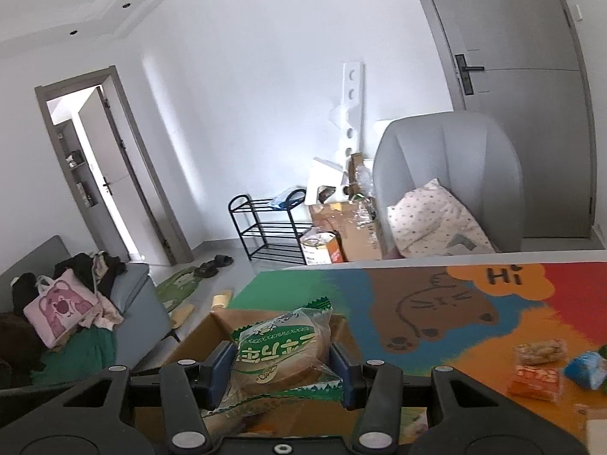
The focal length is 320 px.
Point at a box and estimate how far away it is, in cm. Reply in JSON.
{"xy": [320, 247], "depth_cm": 178.2}
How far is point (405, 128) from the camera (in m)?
0.89
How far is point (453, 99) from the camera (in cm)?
135.6
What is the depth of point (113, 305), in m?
1.48
